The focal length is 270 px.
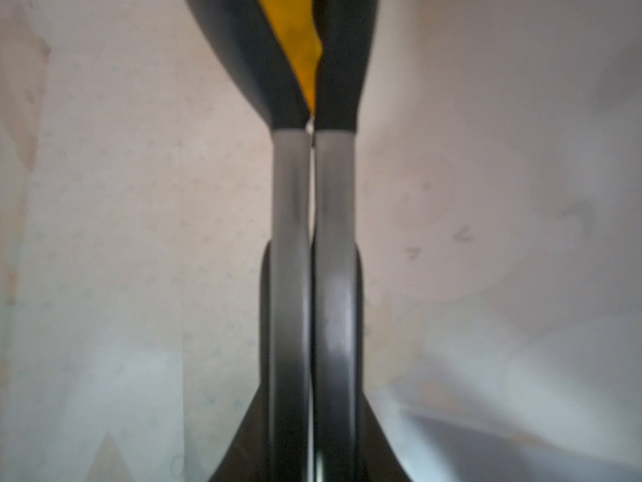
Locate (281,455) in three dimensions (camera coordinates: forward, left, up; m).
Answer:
(0.058, 0.009, -0.042)

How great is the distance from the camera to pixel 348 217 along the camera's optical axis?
5.7cm

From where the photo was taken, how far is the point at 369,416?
0.075 metres

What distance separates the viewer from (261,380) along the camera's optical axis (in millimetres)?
65

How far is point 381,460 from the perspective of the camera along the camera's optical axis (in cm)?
6.2

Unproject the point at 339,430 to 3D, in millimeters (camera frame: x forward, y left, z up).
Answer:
(59, -4, -38)

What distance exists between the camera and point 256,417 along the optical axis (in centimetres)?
7.2

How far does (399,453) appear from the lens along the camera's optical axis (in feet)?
0.510

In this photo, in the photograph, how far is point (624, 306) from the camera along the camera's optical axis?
0.088m

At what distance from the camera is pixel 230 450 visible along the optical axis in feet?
0.209

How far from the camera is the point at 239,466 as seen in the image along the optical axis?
6.0 centimetres
